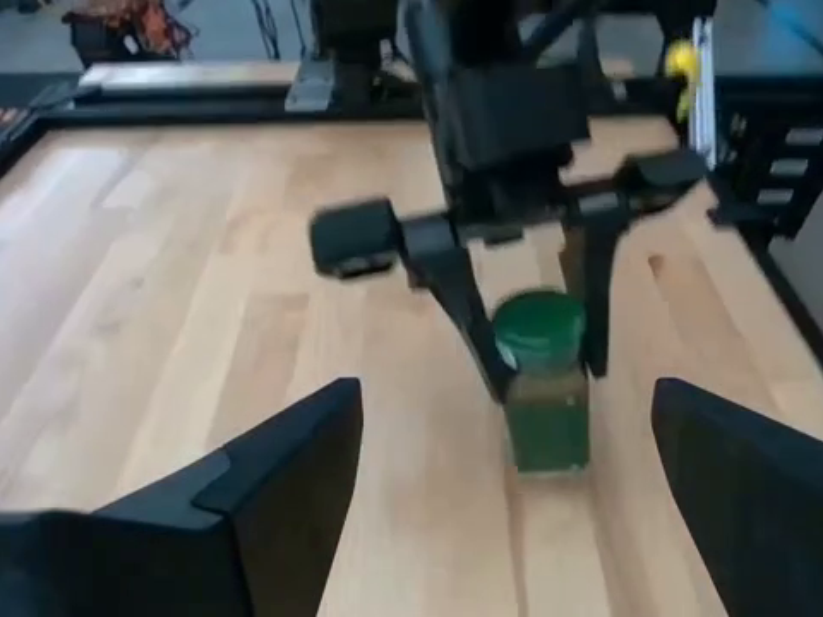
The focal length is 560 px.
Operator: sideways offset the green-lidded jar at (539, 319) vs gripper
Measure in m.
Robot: right by 0.029
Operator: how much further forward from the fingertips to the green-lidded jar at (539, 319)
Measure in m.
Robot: 0.146
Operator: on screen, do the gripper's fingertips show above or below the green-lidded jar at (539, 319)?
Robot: below
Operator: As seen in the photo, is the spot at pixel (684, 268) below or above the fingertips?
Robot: above
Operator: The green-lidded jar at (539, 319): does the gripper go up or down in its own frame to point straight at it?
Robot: down
